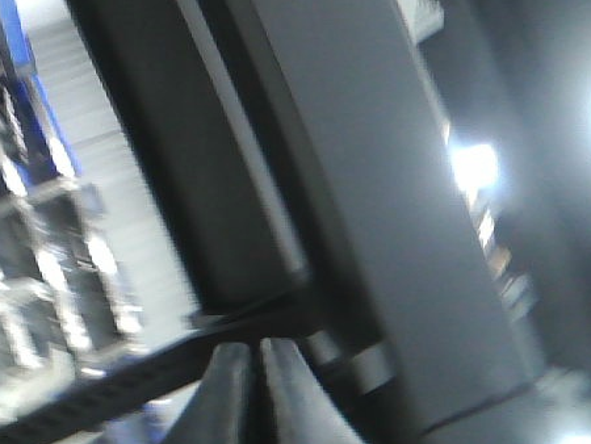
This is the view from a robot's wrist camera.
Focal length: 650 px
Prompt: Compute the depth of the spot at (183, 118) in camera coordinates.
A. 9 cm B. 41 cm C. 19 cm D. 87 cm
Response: D

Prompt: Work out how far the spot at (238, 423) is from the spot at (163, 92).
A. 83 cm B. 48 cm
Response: A

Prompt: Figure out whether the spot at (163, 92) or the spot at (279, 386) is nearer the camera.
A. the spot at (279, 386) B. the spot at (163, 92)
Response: A

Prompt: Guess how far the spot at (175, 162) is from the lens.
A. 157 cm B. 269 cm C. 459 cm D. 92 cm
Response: D

